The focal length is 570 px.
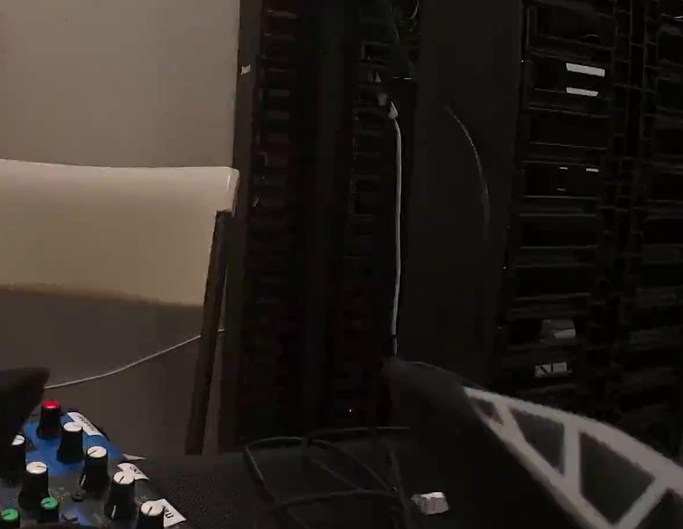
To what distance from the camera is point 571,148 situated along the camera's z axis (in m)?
0.51

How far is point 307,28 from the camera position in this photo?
106.6 cm

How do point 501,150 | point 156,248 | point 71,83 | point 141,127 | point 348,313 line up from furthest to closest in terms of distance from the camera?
point 348,313 > point 141,127 > point 71,83 > point 156,248 > point 501,150

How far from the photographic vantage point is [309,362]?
116.5 cm

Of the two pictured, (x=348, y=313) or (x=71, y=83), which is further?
(x=348, y=313)

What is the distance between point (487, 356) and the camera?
50.7cm

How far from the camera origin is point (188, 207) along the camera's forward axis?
78.9 cm

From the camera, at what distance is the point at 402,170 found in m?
1.22

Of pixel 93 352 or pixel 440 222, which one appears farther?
pixel 93 352

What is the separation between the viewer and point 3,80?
36.67 inches

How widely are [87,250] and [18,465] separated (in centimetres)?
59.9

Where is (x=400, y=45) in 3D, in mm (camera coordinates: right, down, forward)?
(131, -446, 1166)

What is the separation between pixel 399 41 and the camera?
116.0 centimetres

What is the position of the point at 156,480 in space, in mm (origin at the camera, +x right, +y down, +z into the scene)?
(-116, 143, 356)

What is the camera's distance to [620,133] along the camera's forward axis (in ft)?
1.75

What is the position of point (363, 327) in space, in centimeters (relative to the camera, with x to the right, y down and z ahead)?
(5.1, 13.2, 123.0)

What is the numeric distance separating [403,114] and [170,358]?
0.71 meters

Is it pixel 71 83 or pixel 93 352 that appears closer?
pixel 71 83

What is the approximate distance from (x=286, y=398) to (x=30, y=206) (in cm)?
64.9

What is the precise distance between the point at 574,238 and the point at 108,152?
0.86m

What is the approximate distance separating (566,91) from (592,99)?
0.104ft

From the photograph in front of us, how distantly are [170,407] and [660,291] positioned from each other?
0.95 metres

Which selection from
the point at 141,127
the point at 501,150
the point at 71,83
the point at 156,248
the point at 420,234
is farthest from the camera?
the point at 141,127
